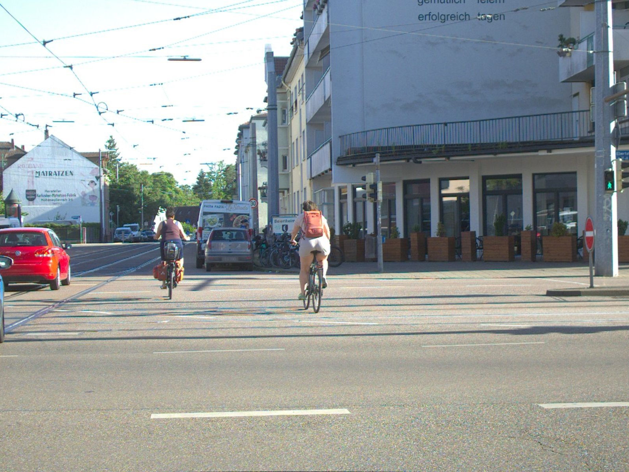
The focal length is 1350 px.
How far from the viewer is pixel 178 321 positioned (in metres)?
19.5

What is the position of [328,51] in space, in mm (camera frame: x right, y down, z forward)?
(658, -8502, 62629)

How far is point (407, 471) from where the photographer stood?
26.2ft

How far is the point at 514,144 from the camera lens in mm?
44088

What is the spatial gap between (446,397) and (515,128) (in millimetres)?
42140

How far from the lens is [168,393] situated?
11.6 m

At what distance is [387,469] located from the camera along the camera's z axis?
8.00m

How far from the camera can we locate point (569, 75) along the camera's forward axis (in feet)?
173

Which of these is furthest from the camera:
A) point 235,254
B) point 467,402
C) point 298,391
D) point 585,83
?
point 585,83

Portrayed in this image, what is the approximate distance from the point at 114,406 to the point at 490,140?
4267cm

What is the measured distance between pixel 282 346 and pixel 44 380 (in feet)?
12.0

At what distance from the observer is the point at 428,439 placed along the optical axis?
9135mm

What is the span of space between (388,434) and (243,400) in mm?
1992

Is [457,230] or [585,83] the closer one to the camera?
[457,230]

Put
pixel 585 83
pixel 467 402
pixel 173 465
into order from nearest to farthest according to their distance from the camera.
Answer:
1. pixel 173 465
2. pixel 467 402
3. pixel 585 83

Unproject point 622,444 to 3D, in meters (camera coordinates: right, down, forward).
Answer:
(2.02, 1.36, 8.87)

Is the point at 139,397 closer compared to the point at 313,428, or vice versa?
the point at 313,428

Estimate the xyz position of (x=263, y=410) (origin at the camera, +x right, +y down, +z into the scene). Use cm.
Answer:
(-40, 135, 1051)

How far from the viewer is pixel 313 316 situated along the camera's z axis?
65.9ft

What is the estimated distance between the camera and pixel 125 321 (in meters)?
19.6

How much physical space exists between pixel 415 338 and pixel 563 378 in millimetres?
3875

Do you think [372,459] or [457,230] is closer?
[372,459]

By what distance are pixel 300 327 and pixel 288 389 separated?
6500 millimetres
